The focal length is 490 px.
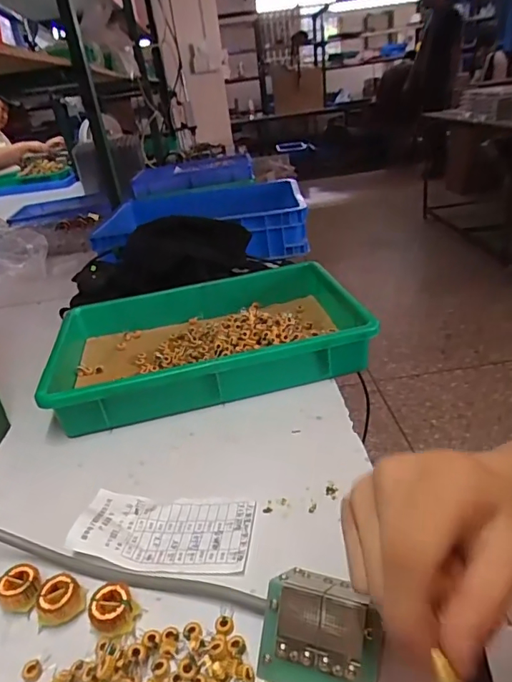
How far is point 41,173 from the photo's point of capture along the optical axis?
8.572 ft

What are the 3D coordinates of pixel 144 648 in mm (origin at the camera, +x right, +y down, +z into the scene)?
(-68, 188, 296)

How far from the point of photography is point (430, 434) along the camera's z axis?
1.512 meters

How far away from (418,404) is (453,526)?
153.7 cm

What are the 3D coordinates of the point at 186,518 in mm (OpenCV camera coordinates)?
(-57, 146, 398)

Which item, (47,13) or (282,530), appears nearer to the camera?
(282,530)

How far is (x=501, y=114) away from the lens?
237.2 cm

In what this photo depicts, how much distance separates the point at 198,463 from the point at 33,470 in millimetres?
169

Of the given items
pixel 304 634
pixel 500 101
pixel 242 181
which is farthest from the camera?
pixel 500 101

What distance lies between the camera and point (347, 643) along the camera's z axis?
27.2 cm

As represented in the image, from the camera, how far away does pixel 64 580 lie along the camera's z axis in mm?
334

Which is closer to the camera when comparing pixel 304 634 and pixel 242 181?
pixel 304 634

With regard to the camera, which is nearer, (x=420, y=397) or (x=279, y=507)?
(x=279, y=507)

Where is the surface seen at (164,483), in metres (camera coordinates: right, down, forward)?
(-0.082, 0.128, 0.436)

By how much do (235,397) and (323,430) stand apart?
0.111m

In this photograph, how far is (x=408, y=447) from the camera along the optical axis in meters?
1.515

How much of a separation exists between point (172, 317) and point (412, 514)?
57.7 centimetres

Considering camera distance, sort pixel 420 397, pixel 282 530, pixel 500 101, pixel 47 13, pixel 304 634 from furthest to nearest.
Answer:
pixel 500 101
pixel 47 13
pixel 420 397
pixel 282 530
pixel 304 634

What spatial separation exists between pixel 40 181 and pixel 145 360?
7.678 ft

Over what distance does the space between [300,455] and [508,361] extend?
5.387 ft

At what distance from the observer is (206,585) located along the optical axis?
1.081 ft

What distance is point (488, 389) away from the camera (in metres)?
1.707

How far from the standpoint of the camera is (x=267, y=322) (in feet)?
1.916
